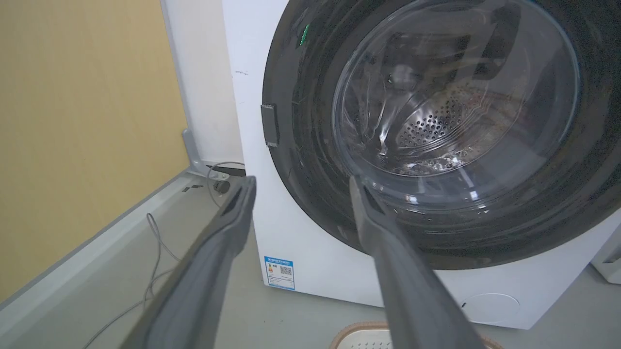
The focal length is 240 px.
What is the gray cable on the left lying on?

floor

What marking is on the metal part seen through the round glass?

small round holes

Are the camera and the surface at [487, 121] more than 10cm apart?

yes

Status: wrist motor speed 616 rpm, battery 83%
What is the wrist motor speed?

616 rpm

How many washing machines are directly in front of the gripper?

one

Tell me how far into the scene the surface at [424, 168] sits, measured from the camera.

40.0cm

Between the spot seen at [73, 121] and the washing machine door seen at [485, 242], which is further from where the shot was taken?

the spot seen at [73, 121]

